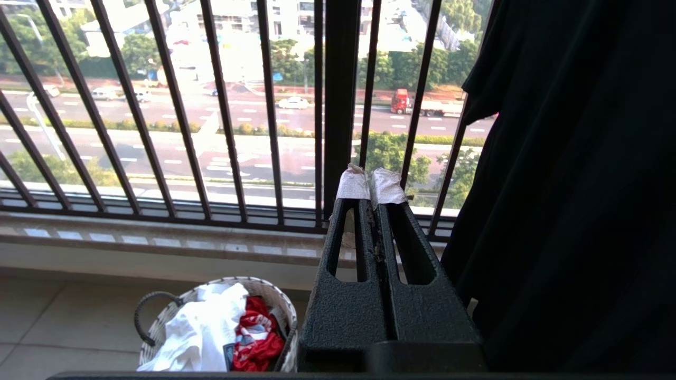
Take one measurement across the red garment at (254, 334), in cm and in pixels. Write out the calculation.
Physical span ≈ 8.0 cm
Endpoints: (235, 332), (280, 337)
Span in pixels = √((280 − 235)² + (337 − 332)²) = 45 px
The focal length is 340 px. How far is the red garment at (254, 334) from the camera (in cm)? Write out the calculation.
Distance from the camera = focal length × physical span ÷ span in pixels = 340 × 8.0 ÷ 45 = 60.4 cm
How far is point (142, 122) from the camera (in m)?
1.02
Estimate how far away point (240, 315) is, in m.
0.60
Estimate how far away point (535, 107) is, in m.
0.38
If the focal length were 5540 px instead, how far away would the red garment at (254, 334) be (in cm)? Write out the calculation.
Distance from the camera = focal length × physical span ÷ span in pixels = 5540 × 8.0 ÷ 45 = 984.9 cm
